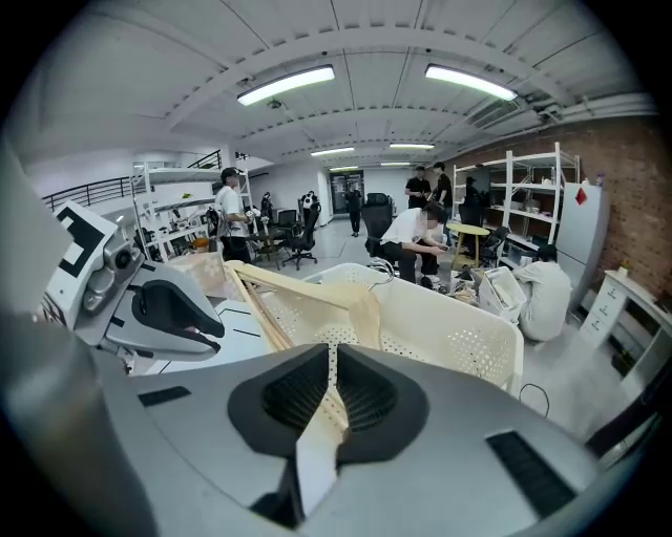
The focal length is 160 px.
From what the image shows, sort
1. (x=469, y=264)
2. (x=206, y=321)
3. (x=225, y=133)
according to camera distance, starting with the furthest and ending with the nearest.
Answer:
1. (x=225, y=133)
2. (x=469, y=264)
3. (x=206, y=321)

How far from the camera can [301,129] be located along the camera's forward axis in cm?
317.4

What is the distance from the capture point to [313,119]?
2729mm

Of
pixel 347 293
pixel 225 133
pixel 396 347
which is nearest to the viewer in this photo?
pixel 347 293

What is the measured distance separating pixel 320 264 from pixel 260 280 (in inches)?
106.39

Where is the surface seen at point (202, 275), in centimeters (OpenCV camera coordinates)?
(-122.0, 8.7, 124.6)

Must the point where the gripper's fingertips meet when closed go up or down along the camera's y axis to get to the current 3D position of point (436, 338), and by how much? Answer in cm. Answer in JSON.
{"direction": "down", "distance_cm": 8.4}

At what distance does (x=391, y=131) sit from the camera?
3424 mm

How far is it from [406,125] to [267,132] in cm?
341.7

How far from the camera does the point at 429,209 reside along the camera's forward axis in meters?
1.439

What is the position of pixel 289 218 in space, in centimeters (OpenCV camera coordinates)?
(-106.9, -116.3, 375.8)

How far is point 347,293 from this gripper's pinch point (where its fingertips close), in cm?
14.9

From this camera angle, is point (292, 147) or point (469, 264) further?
point (292, 147)

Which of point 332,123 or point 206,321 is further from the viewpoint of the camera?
point 332,123

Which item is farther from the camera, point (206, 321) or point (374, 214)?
point (374, 214)

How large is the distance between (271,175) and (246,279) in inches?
255.03

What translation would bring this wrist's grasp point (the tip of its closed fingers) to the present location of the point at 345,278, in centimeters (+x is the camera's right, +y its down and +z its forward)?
(3.9, -2.2, 28.5)

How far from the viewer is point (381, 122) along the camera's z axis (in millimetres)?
2935

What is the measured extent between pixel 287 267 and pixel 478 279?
2964 mm

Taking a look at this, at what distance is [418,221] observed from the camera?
153.7cm

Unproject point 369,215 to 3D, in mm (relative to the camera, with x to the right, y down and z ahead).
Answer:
(492, -688, 2088)

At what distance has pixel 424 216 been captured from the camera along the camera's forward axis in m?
1.492

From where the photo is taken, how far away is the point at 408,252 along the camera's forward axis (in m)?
1.510

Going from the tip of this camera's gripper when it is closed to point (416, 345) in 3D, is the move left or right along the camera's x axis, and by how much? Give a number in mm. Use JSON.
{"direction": "right", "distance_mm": 185}

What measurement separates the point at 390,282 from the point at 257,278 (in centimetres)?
25.8

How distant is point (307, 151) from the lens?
4713 millimetres

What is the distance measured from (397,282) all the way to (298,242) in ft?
8.705
